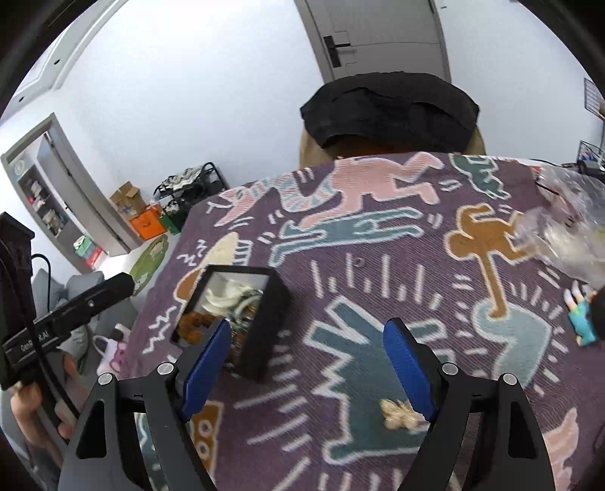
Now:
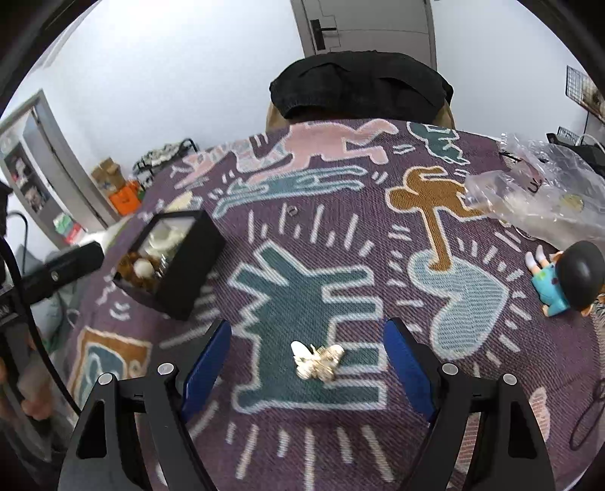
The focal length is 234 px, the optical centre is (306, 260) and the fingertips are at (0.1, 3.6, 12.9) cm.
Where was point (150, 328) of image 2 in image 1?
[218, 387]
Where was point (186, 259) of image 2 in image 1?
[261, 323]
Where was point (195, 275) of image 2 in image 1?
[268, 335]
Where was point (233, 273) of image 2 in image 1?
[308, 331]
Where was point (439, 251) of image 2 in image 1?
[496, 298]
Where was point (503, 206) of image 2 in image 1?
[546, 248]
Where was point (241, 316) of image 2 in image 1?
[324, 376]
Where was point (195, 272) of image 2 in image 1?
[268, 332]
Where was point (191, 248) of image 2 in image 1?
[265, 310]
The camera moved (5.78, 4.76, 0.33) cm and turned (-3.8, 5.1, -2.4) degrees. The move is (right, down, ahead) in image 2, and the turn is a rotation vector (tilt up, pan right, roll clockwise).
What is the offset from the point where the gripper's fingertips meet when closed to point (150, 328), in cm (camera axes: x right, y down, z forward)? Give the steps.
In image 1: (218, 387)
Lens distortion: too large to triangulate
Depth ≈ 22.7 cm
Right of the camera ≈ -18.8 cm
Down from the camera ≈ 8.3 cm
From the fingertips = (right, down, depth) - fingertips = (-18.8, 8.3, 22.7) - (0.1, 3.6, 12.9) = (-18.9, 4.7, 9.8) cm
Would the fingertips close on that exact spot? no
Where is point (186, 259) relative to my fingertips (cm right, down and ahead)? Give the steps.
In image 1: (261, 323)
Lens distortion: too large to triangulate
Depth ≈ 22.0 cm
Right of the camera ≈ -12.5 cm
Down from the camera ≈ -0.1 cm
From the fingertips = (right, down, depth) - fingertips = (-12.5, -0.1, 22.0) - (0.1, 3.6, 12.9) = (-12.6, -3.7, 9.1) cm
Would the fingertips close on that exact spot? no
